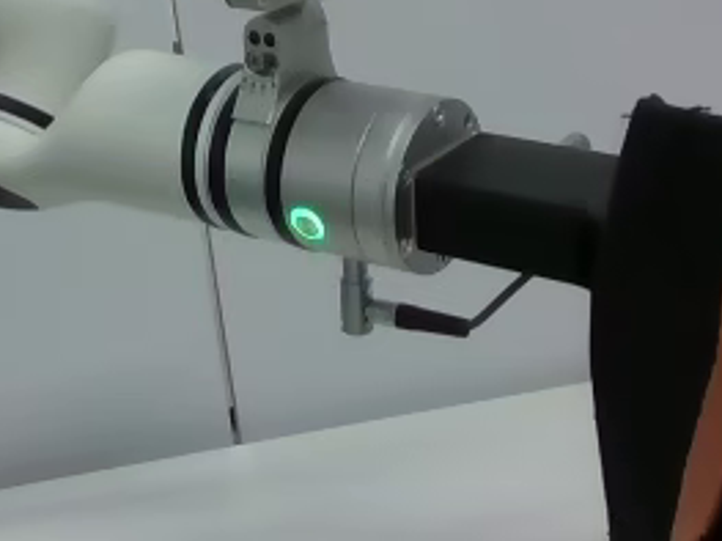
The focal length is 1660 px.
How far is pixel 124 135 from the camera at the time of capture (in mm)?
586

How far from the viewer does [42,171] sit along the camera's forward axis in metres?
0.610

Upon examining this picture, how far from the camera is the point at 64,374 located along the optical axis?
872 millimetres

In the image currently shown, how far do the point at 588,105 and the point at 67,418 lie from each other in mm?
325

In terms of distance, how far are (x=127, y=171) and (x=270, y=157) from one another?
64 mm

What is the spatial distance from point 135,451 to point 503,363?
20.5cm

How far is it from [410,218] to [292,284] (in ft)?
1.175

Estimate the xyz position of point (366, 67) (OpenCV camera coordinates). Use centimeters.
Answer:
(0.3, -10.7, 87.5)

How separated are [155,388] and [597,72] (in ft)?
0.955

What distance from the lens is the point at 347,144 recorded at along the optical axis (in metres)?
0.540

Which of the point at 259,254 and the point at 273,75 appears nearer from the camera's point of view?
the point at 273,75

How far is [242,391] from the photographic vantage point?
89.2 cm

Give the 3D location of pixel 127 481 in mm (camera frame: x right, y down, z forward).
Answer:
(-115, 104, 821)

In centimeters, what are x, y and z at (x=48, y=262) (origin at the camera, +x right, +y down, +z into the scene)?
(-16.3, -0.4, 86.0)

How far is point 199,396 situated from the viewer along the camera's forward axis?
0.889 meters

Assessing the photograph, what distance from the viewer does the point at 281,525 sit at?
0.735 metres

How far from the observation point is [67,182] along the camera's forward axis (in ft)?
1.993

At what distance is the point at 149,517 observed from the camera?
0.767m

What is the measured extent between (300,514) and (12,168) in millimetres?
225
